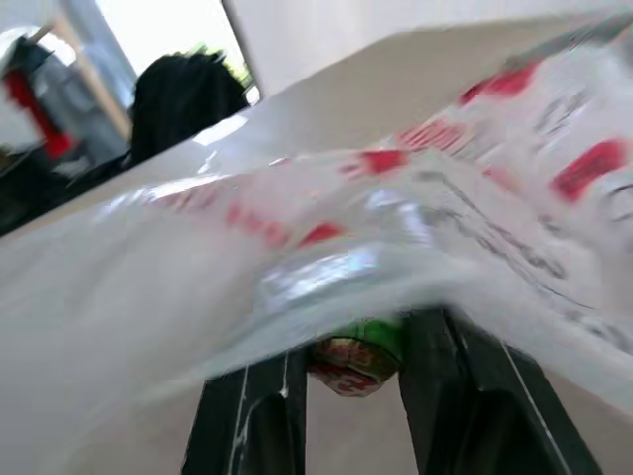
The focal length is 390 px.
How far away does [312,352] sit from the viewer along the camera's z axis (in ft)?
0.232

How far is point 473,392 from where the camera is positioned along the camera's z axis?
6.1cm

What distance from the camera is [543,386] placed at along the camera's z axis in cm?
6.1

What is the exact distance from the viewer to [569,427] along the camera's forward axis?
0.057m

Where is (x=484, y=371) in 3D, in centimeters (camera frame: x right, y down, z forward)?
(2.7, 2.1, 6.2)

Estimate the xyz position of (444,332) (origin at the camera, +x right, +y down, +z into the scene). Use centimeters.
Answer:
(2.3, 1.6, 6.7)

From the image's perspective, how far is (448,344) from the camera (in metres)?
0.065

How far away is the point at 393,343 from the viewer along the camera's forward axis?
0.072m

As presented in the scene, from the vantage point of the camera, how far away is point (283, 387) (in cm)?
6.2

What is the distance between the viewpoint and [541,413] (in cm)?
5.8

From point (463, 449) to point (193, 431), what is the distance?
0.147 ft

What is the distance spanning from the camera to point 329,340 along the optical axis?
0.071 metres

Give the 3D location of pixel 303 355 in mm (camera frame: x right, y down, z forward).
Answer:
(-1, 20, 67)
